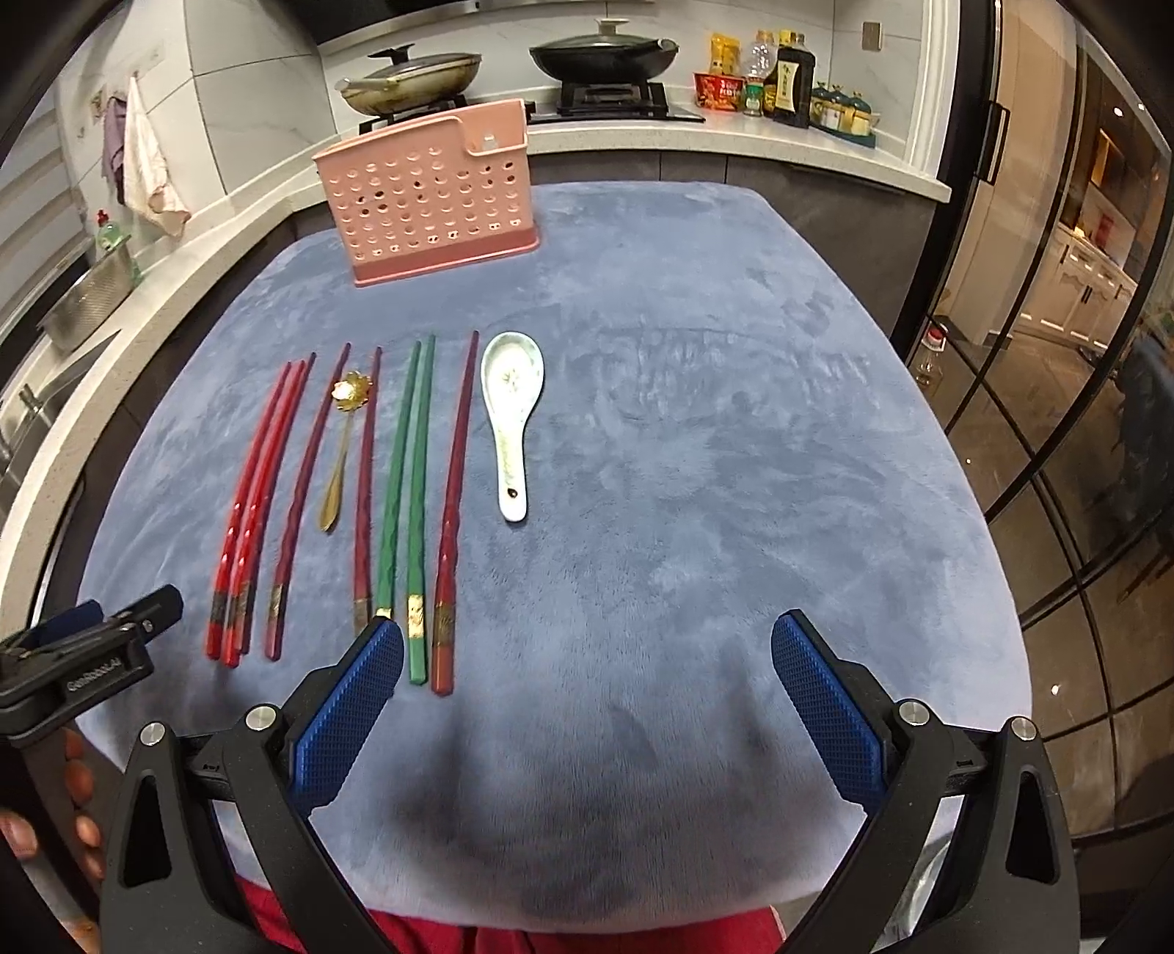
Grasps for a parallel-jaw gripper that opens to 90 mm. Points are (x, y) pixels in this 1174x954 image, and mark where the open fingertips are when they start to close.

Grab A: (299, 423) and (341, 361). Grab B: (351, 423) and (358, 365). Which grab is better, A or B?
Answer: B

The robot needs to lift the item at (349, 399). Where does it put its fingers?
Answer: [[320, 401], [389, 382]]

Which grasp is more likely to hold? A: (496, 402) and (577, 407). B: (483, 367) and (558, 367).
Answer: B

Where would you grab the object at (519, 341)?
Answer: [[445, 417], [575, 349]]

